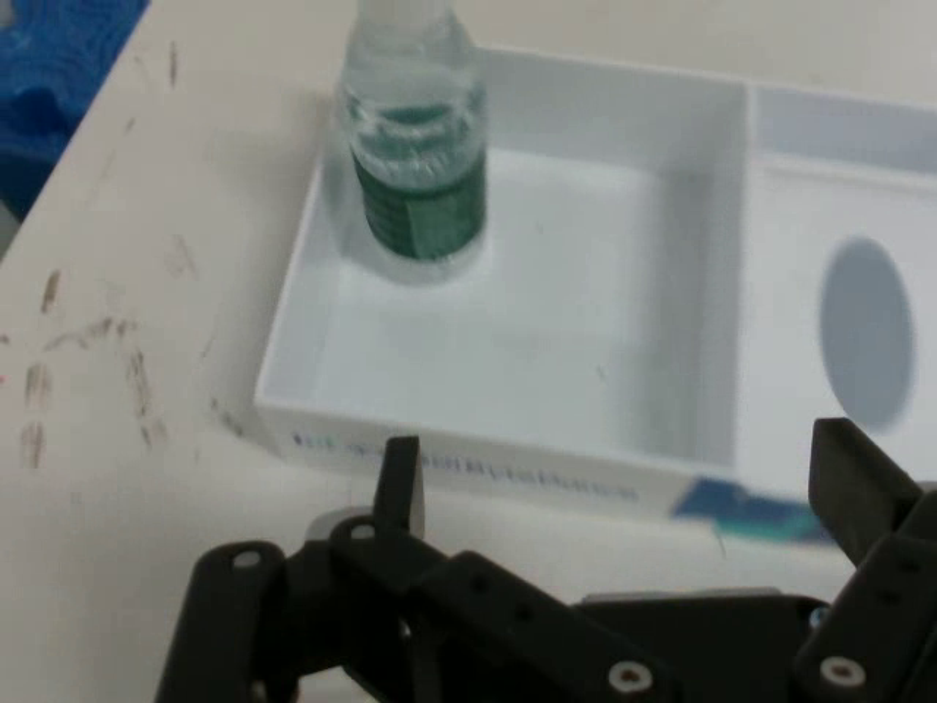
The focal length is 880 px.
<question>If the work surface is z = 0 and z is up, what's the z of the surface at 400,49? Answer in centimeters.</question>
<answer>15.9</answer>
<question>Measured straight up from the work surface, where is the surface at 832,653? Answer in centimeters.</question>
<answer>30.5</answer>
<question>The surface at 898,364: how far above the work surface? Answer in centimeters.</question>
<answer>7.3</answer>
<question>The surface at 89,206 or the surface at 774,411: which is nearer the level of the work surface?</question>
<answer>surface at 89,206</answer>
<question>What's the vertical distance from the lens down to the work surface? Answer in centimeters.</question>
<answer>40.8</answer>
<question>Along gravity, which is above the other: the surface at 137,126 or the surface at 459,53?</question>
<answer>surface at 459,53</answer>
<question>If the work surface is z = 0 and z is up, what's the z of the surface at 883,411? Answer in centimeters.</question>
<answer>7.2</answer>
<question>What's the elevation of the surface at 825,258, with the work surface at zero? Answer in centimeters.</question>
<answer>7.3</answer>
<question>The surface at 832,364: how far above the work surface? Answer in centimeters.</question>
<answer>7.2</answer>
